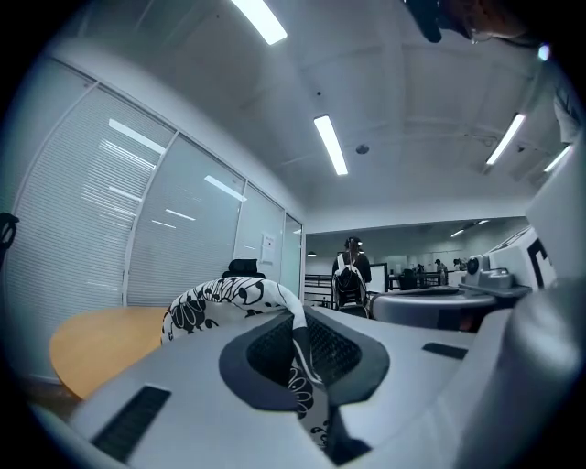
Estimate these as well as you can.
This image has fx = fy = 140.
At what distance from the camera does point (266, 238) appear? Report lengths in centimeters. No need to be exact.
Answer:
Maybe 222 centimeters.
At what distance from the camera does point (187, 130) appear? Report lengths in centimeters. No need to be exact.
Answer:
Maybe 107 centimeters.
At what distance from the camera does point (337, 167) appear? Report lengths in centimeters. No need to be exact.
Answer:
Maybe 213 centimeters.
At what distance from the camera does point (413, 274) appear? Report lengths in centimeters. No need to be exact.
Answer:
Maybe 181 centimeters.
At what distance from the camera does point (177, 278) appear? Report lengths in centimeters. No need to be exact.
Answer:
Maybe 100 centimeters.
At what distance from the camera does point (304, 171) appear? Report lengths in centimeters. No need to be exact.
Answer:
Maybe 326 centimeters.
